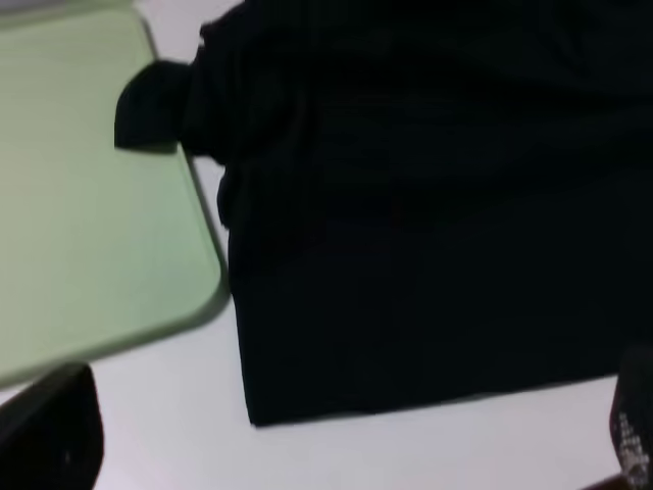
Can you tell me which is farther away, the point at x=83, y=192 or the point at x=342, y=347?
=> point at x=83, y=192
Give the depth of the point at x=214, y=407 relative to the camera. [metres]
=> 0.387
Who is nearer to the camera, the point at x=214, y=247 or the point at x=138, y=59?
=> point at x=214, y=247
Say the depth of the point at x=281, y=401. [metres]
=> 0.385
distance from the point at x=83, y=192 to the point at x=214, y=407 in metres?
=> 0.200
